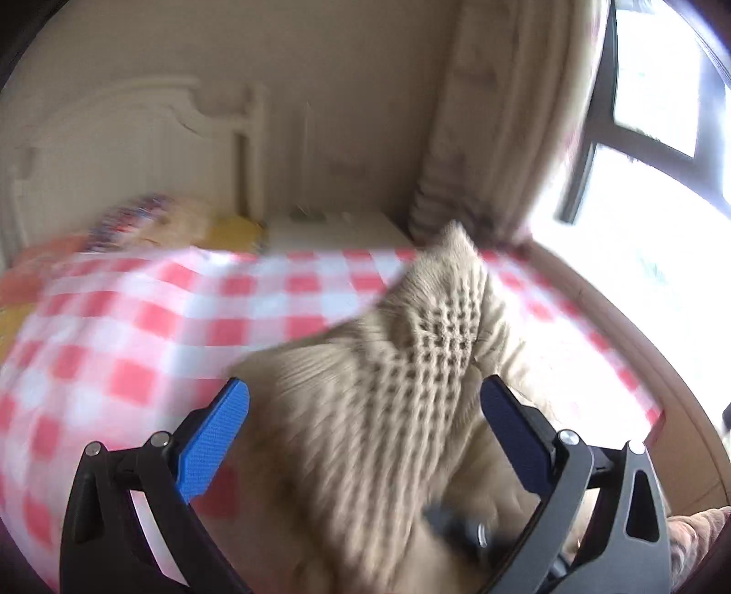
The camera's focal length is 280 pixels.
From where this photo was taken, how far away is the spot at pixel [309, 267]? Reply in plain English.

Roughly 50.9 cm from the viewpoint.

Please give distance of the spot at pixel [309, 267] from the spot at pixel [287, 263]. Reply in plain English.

~4.4 cm

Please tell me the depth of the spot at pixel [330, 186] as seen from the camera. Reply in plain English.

Around 112.5 cm.

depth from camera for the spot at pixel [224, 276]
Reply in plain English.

45.6 cm, roughly.

